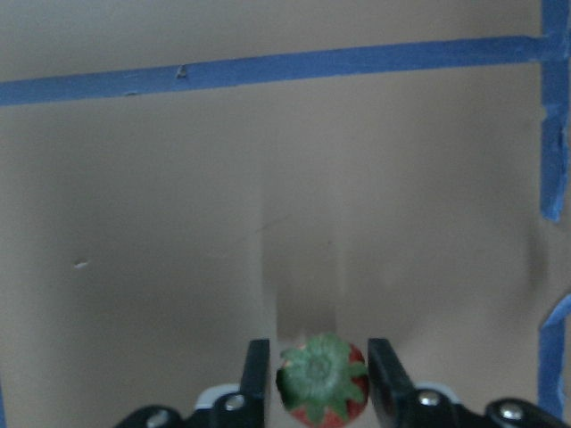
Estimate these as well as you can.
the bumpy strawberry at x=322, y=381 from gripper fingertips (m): 0.020
